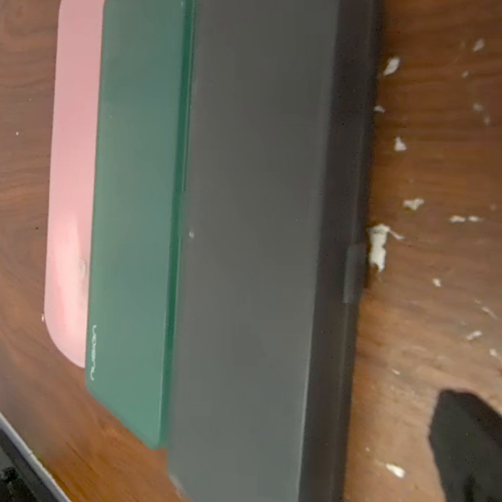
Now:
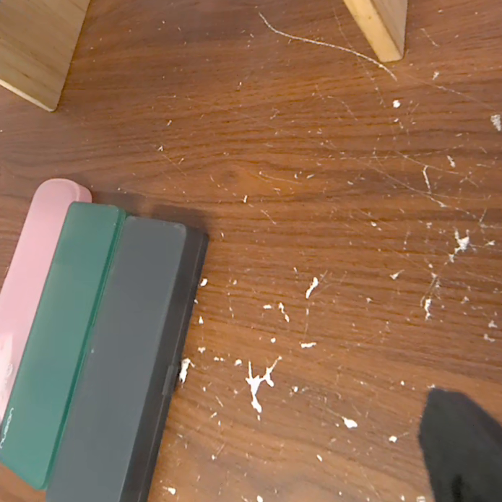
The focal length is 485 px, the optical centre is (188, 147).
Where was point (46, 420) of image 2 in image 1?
[143, 344]
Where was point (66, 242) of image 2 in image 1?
[113, 65]
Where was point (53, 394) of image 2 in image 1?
[144, 306]
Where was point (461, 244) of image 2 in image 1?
out of view
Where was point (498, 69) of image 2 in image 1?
out of view
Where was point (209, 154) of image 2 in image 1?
out of view
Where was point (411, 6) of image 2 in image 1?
out of view
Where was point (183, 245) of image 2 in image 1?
out of view
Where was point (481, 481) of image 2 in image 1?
on the gripper
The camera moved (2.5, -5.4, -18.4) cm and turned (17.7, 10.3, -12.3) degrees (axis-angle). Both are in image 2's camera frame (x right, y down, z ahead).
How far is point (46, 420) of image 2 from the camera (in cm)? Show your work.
Match in image 1: (143, 344)
Lens distortion: small, but non-square pixels can throw off triangulation
Depth ≈ 36.5 cm
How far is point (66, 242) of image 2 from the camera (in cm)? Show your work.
Match in image 1: (113, 65)
Lens distortion: small, but non-square pixels can throw off triangulation
Depth ≈ 42.8 cm
